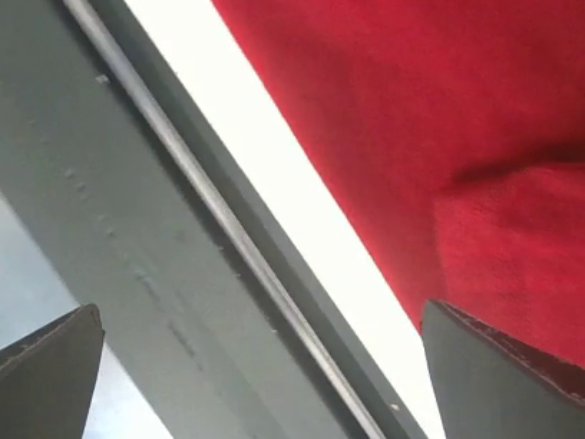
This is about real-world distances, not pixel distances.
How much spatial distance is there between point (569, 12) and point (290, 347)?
175mm

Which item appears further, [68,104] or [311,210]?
[68,104]

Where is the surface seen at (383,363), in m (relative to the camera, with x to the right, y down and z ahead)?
(0.038, 0.061, 0.236)

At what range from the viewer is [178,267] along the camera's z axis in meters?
0.277

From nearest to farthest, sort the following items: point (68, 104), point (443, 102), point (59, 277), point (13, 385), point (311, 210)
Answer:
point (13, 385), point (443, 102), point (311, 210), point (68, 104), point (59, 277)

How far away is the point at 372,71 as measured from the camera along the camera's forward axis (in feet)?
0.608

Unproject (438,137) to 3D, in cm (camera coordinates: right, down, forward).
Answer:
(4.6, -2.6, 18.2)

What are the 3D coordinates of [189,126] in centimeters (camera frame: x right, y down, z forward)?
(-4.5, -4.0, 24.3)

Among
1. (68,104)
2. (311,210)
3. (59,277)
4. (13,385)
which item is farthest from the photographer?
(59,277)

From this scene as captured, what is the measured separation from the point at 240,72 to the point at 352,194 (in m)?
0.064

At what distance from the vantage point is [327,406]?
0.865 feet

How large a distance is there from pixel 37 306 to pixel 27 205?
7.9 centimetres

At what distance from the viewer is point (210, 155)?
0.797 ft

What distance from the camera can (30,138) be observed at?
0.297 m

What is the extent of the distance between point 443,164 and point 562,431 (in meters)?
0.115

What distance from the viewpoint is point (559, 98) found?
0.161 metres

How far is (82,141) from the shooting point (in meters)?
0.277

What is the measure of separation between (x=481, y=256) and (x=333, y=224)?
0.191 feet

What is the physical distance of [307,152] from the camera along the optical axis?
0.214 metres

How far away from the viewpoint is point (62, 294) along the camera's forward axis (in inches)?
13.37

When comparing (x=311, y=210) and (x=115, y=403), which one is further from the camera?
(x=115, y=403)

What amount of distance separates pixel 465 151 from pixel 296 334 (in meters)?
0.120
